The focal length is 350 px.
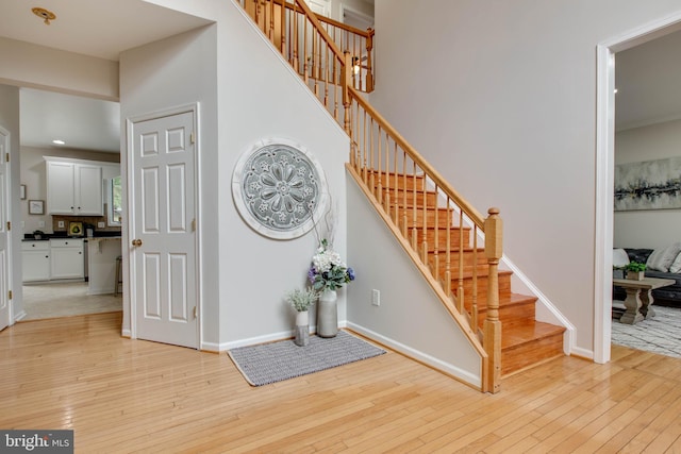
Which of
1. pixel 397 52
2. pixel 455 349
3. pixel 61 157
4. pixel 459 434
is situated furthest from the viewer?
pixel 61 157

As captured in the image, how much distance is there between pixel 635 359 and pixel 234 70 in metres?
4.04

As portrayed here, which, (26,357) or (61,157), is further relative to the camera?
(61,157)

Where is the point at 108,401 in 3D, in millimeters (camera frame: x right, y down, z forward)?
(-1433, 1076, 2131)

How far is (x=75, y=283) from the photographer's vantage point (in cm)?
664

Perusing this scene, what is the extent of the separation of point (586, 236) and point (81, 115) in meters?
6.67

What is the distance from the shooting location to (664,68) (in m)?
3.96

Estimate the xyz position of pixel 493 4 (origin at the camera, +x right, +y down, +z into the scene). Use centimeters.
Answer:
(149, -217, 337)

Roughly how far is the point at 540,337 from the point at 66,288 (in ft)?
23.3

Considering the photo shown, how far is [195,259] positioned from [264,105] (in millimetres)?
1511

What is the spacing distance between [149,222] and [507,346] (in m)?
3.18

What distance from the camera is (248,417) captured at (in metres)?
1.95

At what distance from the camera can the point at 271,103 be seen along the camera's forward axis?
10.5 ft

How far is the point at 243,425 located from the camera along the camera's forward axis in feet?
6.12

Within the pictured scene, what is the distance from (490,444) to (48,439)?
2223mm

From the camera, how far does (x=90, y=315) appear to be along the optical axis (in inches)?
163

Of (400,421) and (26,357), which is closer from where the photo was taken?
(400,421)

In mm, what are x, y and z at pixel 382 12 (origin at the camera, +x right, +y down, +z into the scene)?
(573, -2932, 4715)

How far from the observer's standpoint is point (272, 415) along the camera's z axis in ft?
6.46

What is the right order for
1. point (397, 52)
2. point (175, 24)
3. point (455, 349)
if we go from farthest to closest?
point (397, 52)
point (175, 24)
point (455, 349)

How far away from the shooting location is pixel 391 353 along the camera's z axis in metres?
2.86

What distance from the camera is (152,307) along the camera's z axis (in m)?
3.22
